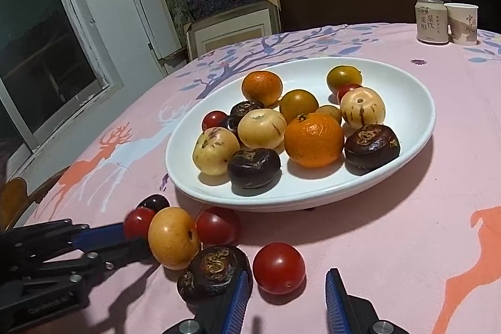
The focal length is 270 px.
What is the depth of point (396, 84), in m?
0.252
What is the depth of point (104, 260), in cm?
14.4
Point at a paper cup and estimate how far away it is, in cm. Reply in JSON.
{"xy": [461, 14], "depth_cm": 33.6}
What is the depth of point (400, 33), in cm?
46.1
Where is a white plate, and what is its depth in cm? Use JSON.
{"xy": [304, 194], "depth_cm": 15.6}
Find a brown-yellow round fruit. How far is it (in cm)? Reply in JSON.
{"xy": [173, 240], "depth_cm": 16.9}
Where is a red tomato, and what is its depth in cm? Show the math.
Location: (279, 266)
Endpoints: (267, 245), (290, 292)
Size in the image = sqrt((290 - 267)^2 + (292 - 245)^2) = 52 px
True size: about 2.9 cm
Distance = focal length * true size / size in the image = 270 * 2.9 / 52 = 15.1 cm
